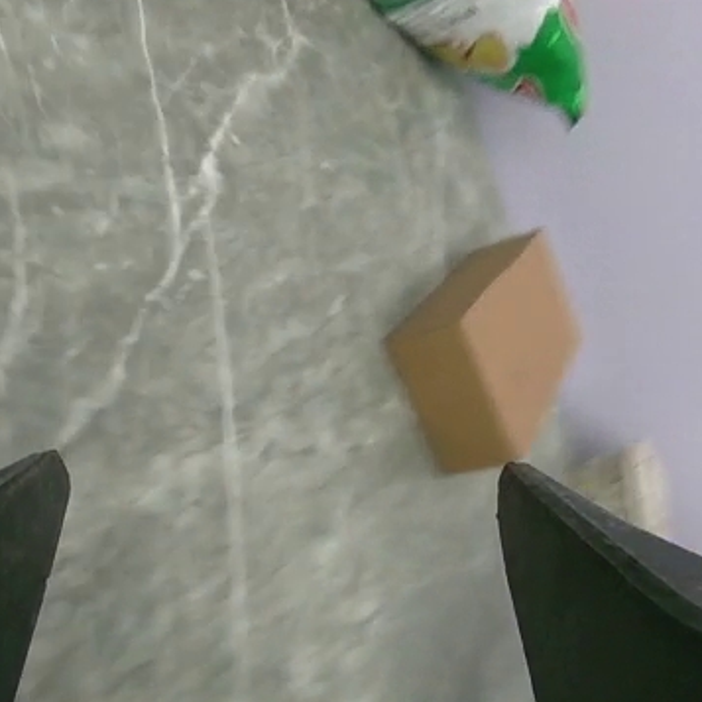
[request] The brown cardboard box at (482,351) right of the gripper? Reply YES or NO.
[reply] YES
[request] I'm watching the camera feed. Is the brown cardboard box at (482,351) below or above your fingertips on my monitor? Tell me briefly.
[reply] The brown cardboard box at (482,351) appears above the fingertips in the image.
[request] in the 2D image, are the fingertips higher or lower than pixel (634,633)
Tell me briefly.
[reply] In the 2D image, the fingertips appear higher than pixel (634,633).
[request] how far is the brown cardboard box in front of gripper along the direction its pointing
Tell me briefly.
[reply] 207 millimetres along the approach axis.
